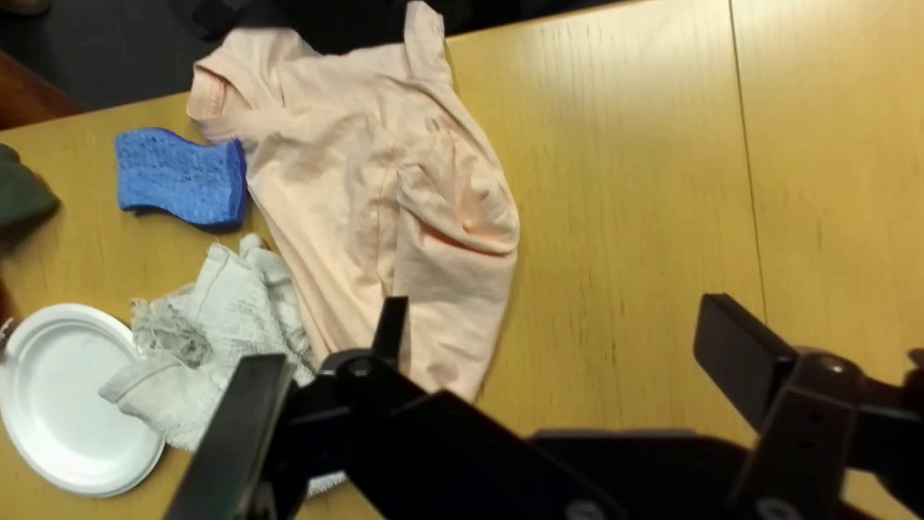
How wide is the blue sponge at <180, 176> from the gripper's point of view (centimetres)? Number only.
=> 6.2
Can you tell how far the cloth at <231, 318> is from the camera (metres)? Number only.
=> 0.388
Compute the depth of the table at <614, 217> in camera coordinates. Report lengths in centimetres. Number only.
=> 39.3
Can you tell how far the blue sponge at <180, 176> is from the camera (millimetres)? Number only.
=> 425
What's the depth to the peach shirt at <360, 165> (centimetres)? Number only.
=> 41.2
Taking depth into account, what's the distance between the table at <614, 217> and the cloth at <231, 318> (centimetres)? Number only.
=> 29.2
